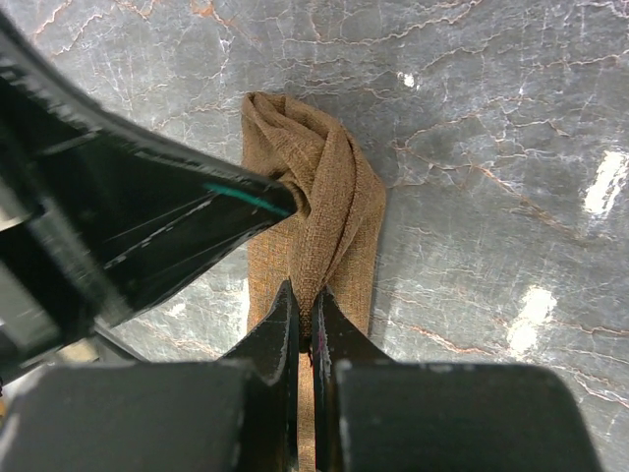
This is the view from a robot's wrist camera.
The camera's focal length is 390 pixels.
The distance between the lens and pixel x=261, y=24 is 0.19 m.
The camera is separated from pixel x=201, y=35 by 0.21 m.
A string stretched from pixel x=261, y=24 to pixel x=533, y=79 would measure 0.13 m.
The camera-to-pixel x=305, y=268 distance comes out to 0.12 m.
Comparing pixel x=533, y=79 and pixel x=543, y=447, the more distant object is pixel x=533, y=79.
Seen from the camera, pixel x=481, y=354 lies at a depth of 0.19 m.
